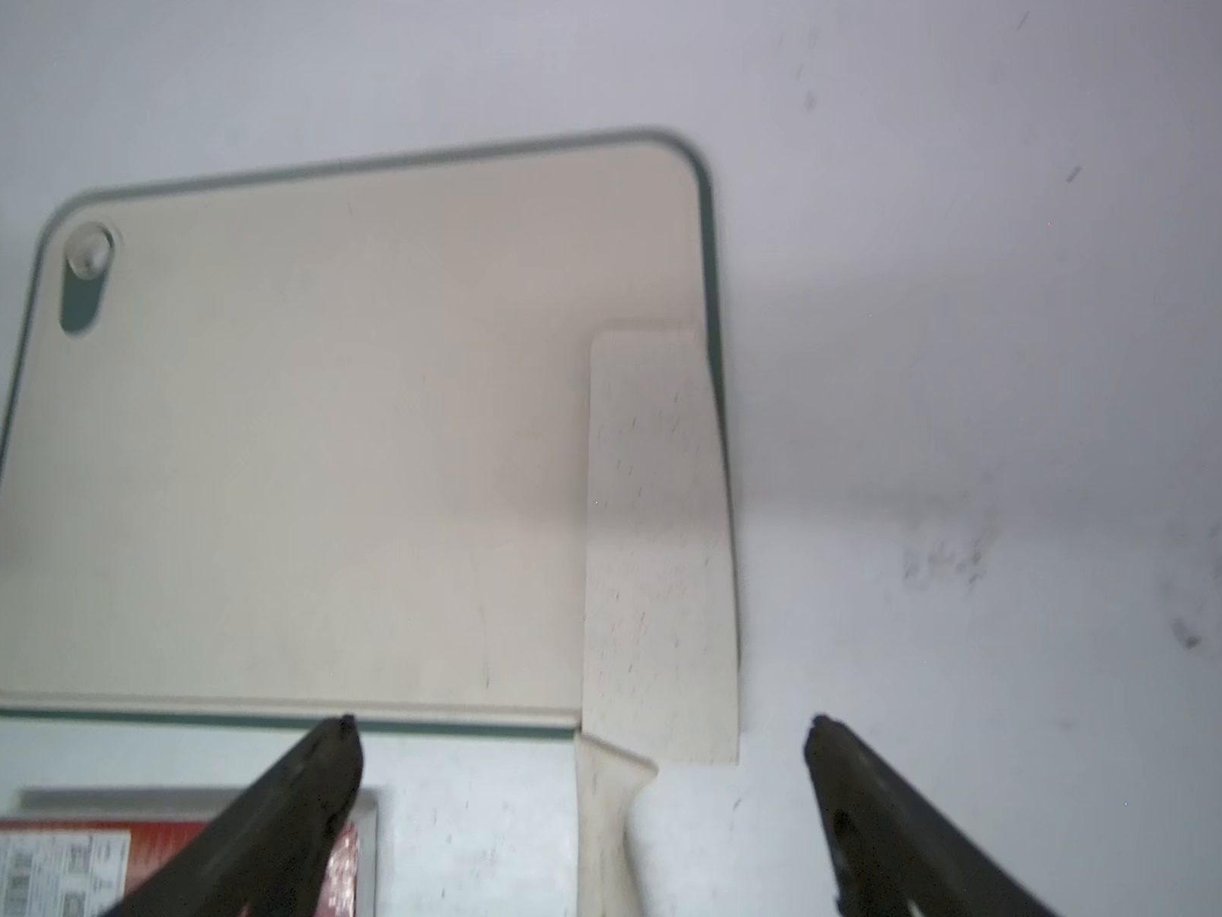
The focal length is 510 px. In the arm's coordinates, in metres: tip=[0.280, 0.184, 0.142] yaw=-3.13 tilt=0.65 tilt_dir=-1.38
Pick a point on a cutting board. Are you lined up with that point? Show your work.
Cutting board: at (284, 529)
Where the gripper would land if lowered straight down: (609, 636)
Offset right in the image ≈ -0.164 m
Offset up in the image ≈ 0.044 m
Image right, in the arm's axes = (cos(yaw), sin(yaw)) = (cos(-3.13), sin(-3.13)) = (-1.000, -0.012)
Image up, in the arm's axes = (-sin(yaw), cos(yaw)) = (0.012, -1.000)
Move = offset right · image right + offset up · image up = -0.164 · (-1.000, -0.012) + 0.044 · (0.012, -1.000) = (0.165, -0.042) m
New position = tip + move = (0.280, 0.184) + (0.165, -0.042) = (0.445, 0.142) m
Distance to move = √(0.165² + (-0.042)²) = 0.170 m
Lined up (within 0.02 m)? 0.170 ≥ 0.02, so no
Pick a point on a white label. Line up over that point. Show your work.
White label: at (55, 873)
Where the gripper would land if lowered straight down: (609, 636)
Offset right in the image ≈ -0.253 m
Offset up in the image ≈ -0.103 m
Image right, in the arm's axes = (cos(yaw), sin(yaw)) = (cos(-3.13), sin(-3.13)) = (-1.000, -0.012)
Image up, in the arm's axes = (-sin(yaw), cos(yaw)) = (0.012, -1.000)
Move = offset right · image right + offset up · image up = -0.253 · (-1.000, -0.012) + (-0.103) · (0.012, -1.000) = (0.252, 0.106) m
New position = tip + move = (0.280, 0.184) + (0.252, 0.106) = (0.532, 0.290) m
Distance to move = √(0.252² + 0.106²) = 0.273 m
Lined up before moving (within 0.02 m)? 0.273 ≥ 0.02, so no
